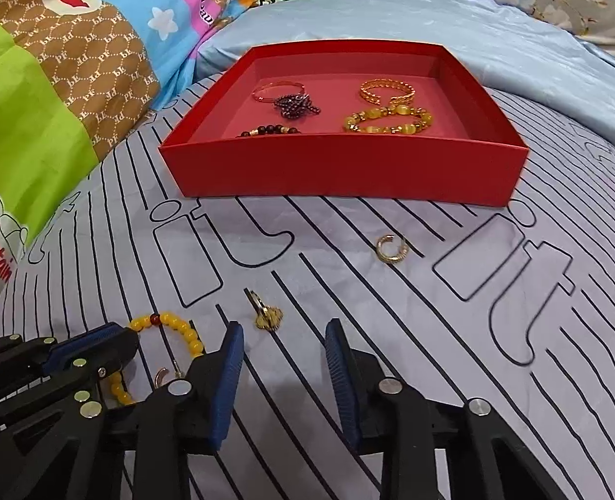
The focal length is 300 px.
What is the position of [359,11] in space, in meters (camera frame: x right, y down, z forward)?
(0.117, -0.483, 0.467)

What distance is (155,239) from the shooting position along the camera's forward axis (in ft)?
0.648

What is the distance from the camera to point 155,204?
22.1cm

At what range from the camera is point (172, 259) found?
18.5cm

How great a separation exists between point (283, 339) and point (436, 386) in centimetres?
7.9

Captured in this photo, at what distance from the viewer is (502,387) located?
11.5 cm

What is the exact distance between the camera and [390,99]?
0.918ft

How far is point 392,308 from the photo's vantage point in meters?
0.149

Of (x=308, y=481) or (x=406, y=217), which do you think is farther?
(x=406, y=217)

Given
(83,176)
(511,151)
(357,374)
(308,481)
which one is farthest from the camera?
(83,176)

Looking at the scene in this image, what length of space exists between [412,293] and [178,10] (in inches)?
20.73

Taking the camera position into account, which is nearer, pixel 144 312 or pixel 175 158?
pixel 144 312

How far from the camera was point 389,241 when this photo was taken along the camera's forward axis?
0.173 m

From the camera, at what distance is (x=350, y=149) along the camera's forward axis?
164 millimetres

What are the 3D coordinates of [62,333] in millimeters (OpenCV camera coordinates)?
(-173, 59, 157)

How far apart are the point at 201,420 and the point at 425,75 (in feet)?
1.320

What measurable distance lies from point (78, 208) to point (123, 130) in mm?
140

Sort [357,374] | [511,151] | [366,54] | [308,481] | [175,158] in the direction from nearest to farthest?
[357,374] < [308,481] < [511,151] < [175,158] < [366,54]

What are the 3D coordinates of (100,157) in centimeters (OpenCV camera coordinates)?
(-25.2, -11.7, 29.5)

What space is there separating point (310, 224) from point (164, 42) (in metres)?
0.401

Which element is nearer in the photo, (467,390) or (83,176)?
(467,390)

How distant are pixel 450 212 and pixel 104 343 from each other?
0.711 feet

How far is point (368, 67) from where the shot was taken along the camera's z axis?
0.320 meters
